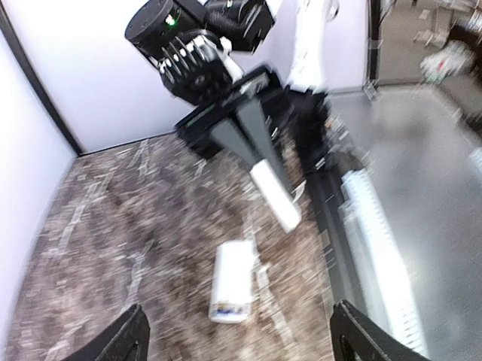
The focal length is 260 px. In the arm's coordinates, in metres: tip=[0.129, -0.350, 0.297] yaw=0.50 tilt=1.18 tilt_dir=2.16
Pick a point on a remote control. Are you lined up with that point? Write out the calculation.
Remote control: pixel (233, 280)
Where the gripper would land if lowered vertically: (284, 359)
Offset right in the image ≈ -0.067 m
Offset up in the image ≈ 0.127 m
Image right, in the arm's axes = (cos(yaw), sin(yaw)) = (cos(0.50), sin(0.50)) = (0.878, 0.479)
Image up, in the arm's axes = (-sin(yaw), cos(yaw)) = (-0.479, 0.878)
Move = offset right × image right + offset up × image up = -0.067 × (0.878, 0.479) + 0.127 × (-0.479, 0.878) = (-0.120, 0.079) m
Target = tip + move = (0.129, -0.350) + (-0.120, 0.079) = (0.009, -0.271) m
Length of the move = √((-0.120)² + 0.079²) = 0.144 m
Lined up (within 0.02 m)? 0.144 ≥ 0.02, so no
